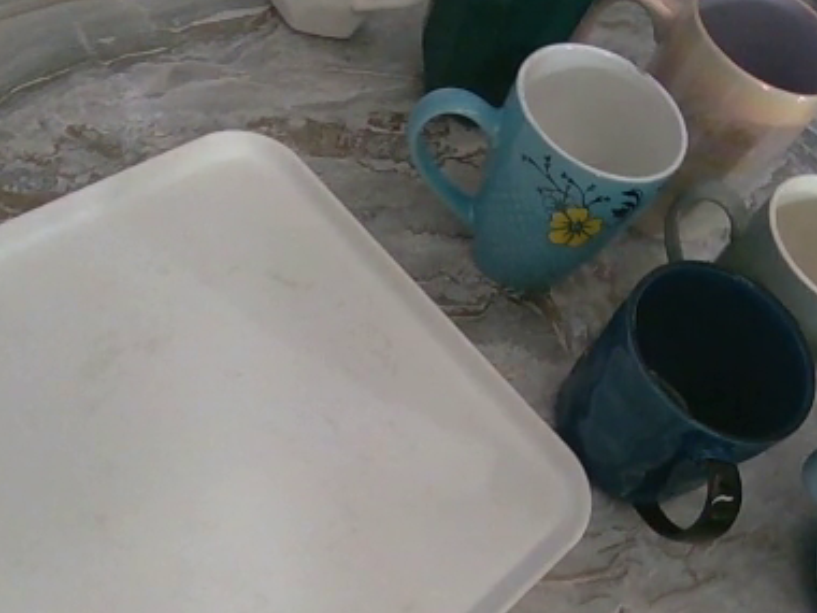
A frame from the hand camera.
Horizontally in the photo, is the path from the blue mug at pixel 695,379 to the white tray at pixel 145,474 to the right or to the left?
Left
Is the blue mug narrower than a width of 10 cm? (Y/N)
Y
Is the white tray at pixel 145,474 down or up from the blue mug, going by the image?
Down
